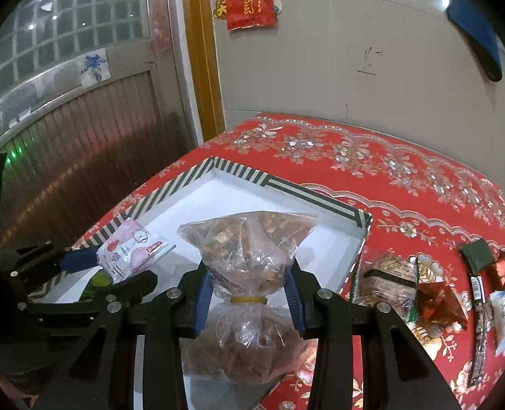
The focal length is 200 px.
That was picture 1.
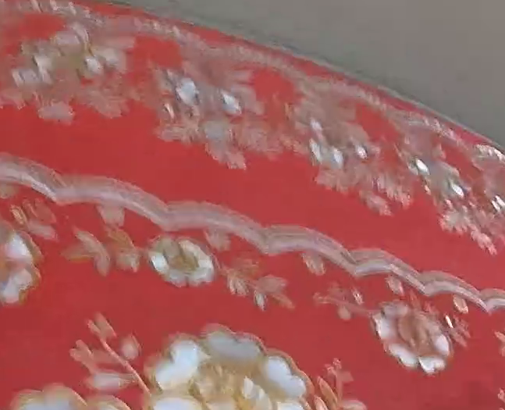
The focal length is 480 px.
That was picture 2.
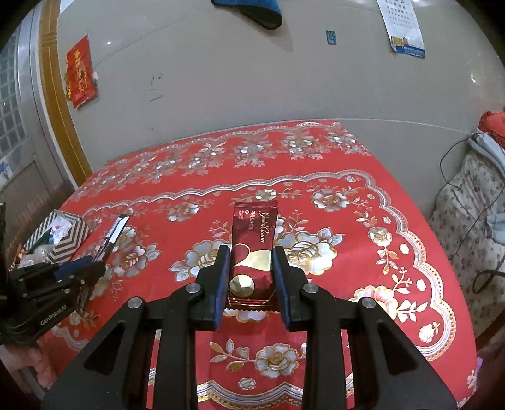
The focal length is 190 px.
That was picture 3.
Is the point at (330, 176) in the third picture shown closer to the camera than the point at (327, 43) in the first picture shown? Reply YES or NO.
YES.

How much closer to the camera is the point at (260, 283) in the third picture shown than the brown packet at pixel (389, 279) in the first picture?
1.3 inches.

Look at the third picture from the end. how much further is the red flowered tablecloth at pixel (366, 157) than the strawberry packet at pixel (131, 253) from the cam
~8.1 inches.

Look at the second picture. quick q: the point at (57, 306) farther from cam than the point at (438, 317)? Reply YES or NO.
NO.

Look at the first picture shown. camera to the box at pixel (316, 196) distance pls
~8.0 inches.

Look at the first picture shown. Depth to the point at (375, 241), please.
~7.6 inches.

